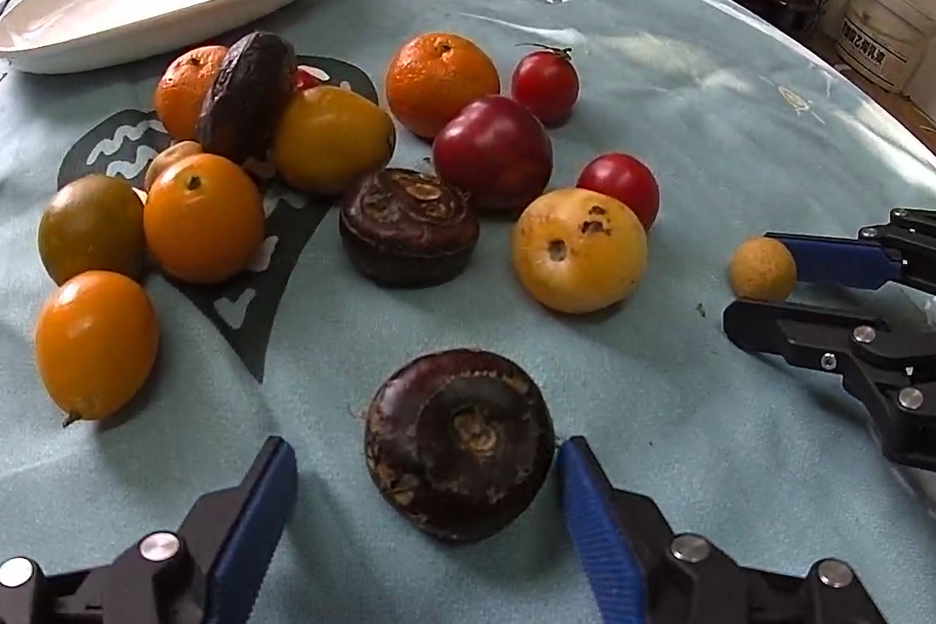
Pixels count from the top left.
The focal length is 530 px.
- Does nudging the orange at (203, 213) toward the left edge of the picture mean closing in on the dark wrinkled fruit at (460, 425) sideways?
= no
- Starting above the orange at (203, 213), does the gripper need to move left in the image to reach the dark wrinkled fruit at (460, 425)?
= no
